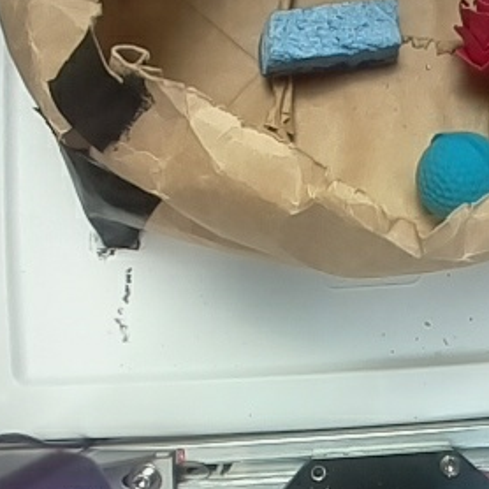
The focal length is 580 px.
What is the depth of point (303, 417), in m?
0.280
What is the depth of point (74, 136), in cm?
18.1
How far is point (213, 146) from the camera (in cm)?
16.6
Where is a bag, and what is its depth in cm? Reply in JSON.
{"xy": [273, 197], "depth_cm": 16.5}
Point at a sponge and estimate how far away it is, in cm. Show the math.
Location: (333, 37)
Opposite edges: (260, 47), (398, 28)
Size in pixels = √((398 - 260)² + (47 - 28)²) = 139 px
Real size ≈ 6.7 cm
Distance from the camera = focal length × real size / size in pixels = 580 × 6.7 / 139 = 28.0 cm
